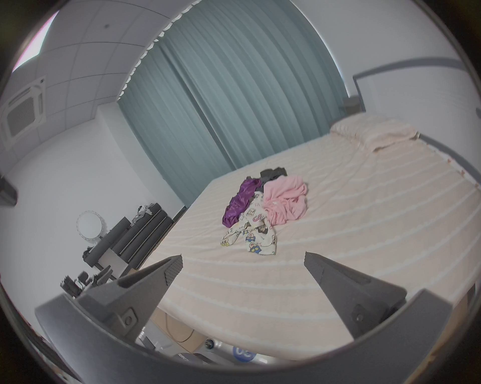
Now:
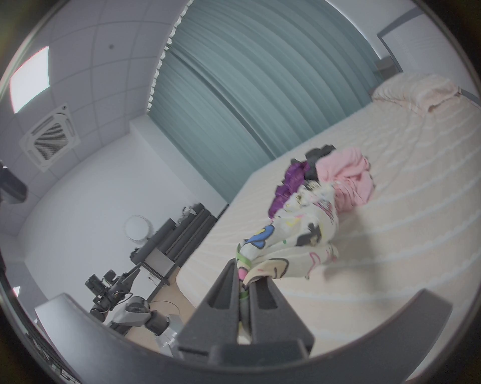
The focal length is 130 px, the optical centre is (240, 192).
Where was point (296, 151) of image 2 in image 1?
[255, 166]
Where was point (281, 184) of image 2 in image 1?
[235, 195]
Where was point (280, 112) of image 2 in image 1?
[246, 128]
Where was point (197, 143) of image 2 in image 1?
[162, 142]
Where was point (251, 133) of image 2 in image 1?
[216, 142]
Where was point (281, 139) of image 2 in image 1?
[243, 152]
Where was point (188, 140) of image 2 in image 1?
[154, 137]
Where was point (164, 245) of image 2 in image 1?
[118, 245]
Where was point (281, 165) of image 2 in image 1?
[239, 178]
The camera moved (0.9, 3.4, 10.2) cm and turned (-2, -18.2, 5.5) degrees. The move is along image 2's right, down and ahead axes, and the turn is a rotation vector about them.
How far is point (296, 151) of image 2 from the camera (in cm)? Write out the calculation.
Same point in image 1: (255, 166)
Lens distortion: too large to triangulate
Depth ≈ 112.6 cm
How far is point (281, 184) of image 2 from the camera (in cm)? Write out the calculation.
Same point in image 1: (235, 195)
Lens distortion: small
Corrected for the turn = (235, 195) rotated by (2, 18.2, -5.5) degrees = (277, 189)
Parallax in y = 189 − 184 = 5 px, too small to triangulate
Depth ≈ 81.6 cm
